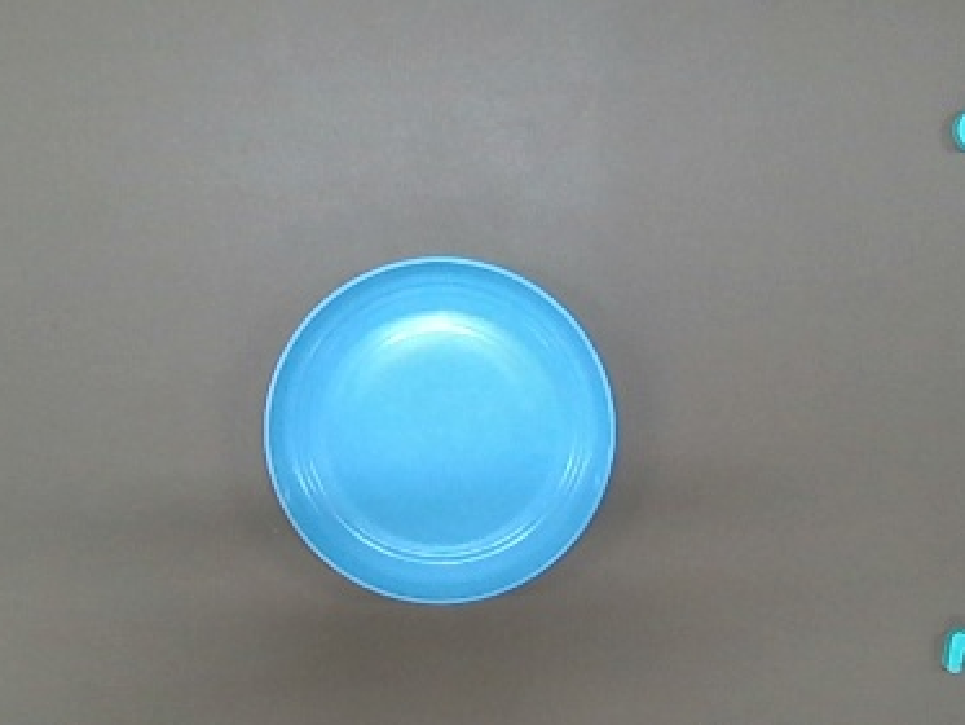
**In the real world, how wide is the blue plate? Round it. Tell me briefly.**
Maybe 20 cm.

